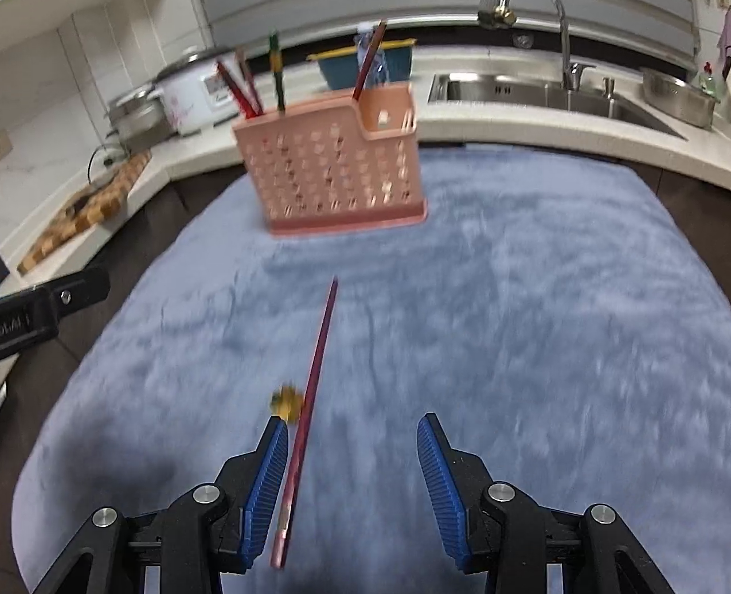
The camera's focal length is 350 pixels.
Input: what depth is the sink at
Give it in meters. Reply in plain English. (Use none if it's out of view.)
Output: Roughly 0.806 m from the viewpoint.
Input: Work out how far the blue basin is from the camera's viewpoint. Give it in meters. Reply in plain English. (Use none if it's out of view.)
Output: Around 0.724 m.
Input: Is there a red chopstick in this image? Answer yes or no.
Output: yes
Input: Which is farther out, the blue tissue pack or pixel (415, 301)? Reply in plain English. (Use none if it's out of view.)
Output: none
